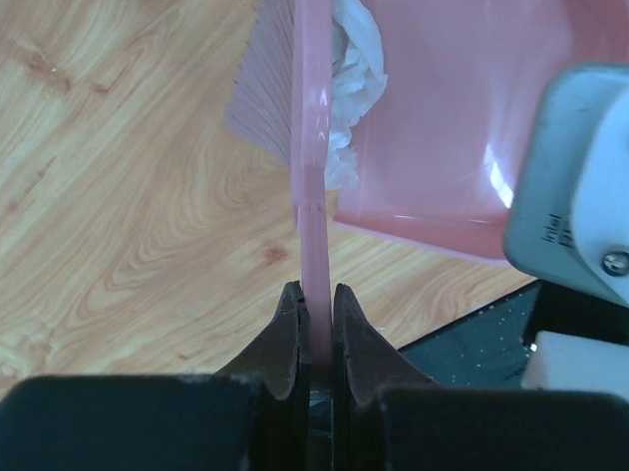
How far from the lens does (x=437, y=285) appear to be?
0.285m

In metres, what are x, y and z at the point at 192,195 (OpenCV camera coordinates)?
(-0.076, -0.025, 0.274)

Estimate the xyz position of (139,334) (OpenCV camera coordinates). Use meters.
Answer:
(-0.138, 0.078, 0.342)

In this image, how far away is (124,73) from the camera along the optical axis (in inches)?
9.48

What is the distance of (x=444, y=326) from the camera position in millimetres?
302

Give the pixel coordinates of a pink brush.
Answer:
[311, 147]

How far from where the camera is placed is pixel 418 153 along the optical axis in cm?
23.2

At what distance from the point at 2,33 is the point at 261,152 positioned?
152mm

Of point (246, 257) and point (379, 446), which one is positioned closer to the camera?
point (379, 446)

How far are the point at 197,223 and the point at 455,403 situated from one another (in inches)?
10.52

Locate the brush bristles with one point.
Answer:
[258,88]

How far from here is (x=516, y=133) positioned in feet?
0.713

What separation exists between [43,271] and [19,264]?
0.059 ft

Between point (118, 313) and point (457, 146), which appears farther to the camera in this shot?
point (118, 313)

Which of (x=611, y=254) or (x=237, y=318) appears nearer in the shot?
(x=611, y=254)

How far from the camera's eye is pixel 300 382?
0.068 meters

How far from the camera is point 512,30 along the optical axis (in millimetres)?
200

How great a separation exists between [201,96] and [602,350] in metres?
0.226

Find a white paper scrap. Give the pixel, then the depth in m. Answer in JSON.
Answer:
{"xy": [351, 83], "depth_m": 0.192}

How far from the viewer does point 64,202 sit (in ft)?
0.944

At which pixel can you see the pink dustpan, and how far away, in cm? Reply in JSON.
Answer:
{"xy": [485, 127], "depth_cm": 22.0}
